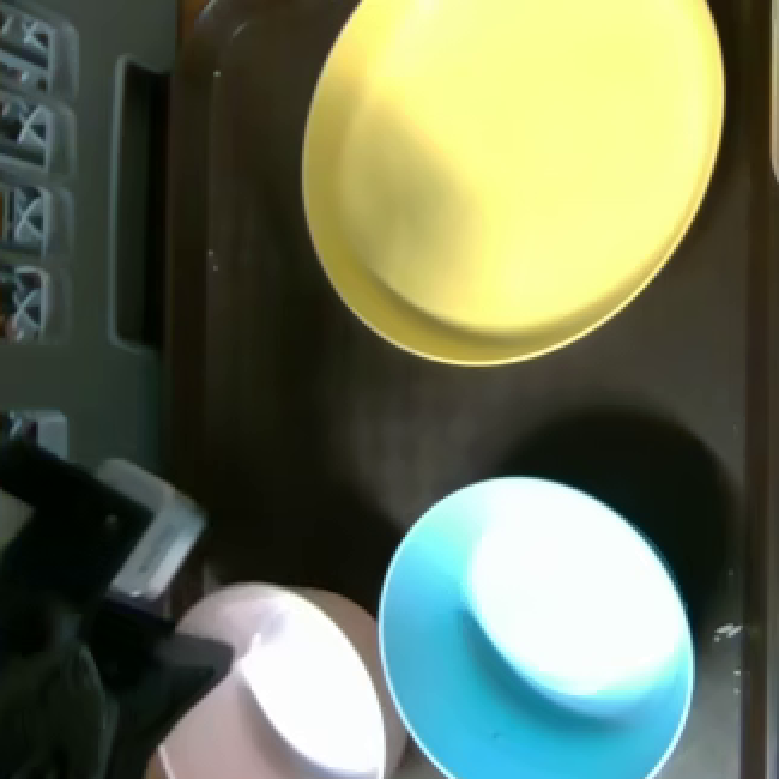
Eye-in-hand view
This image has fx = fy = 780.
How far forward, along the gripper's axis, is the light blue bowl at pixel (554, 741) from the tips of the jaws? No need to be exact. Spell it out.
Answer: sixteen centimetres
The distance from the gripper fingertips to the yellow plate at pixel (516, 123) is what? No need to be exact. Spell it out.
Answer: twenty-eight centimetres
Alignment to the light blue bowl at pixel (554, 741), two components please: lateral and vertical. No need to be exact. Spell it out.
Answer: three centimetres to the right, seventeen centimetres down
